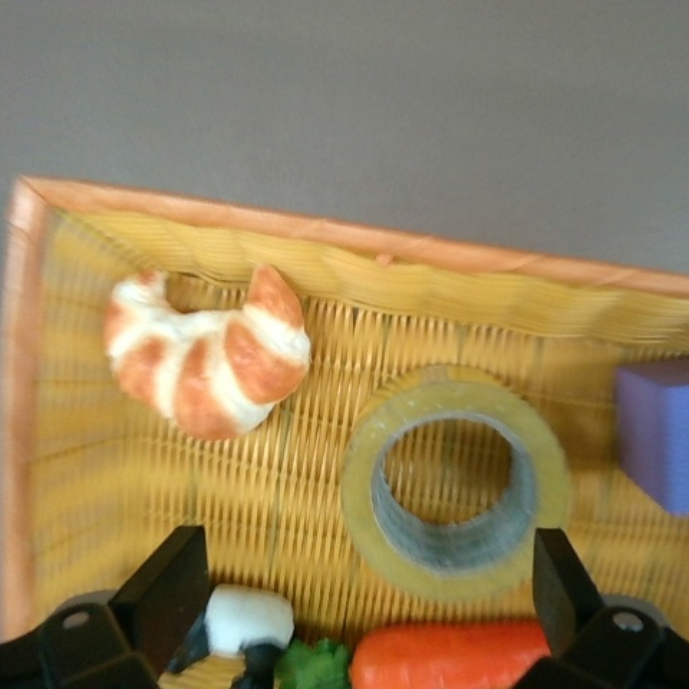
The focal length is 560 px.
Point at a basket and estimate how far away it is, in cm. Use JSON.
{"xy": [99, 477], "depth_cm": 29.6}
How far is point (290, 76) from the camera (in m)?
0.291
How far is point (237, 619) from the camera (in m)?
0.295
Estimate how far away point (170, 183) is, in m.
0.297
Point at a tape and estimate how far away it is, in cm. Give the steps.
Pixel: (475, 559)
Edge pixels: (389, 580), (511, 392)
Span in pixels = √((511 − 389)² + (580 − 392)²) = 224 px
Real span ≈ 11.0 cm
Depth = focal length × real span / span in pixels = 560 × 11.0 / 224 = 27.5 cm
